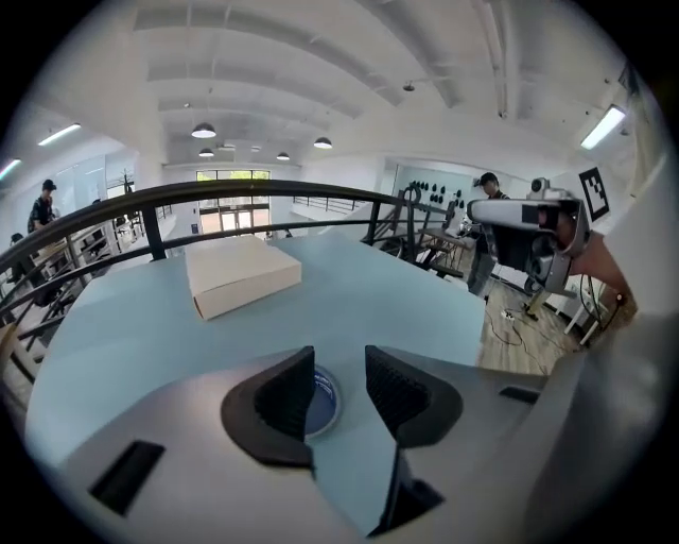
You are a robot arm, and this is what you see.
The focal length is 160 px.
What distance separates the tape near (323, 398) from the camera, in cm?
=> That's 17.0 cm.
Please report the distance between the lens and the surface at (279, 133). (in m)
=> Somewhere near 4.531 m.
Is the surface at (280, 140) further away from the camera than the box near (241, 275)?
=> Yep.
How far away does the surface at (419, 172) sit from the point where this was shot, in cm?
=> About 489.4 cm.
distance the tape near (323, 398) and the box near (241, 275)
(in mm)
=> Around 264 mm, point to point.
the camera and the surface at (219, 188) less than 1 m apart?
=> Yep.
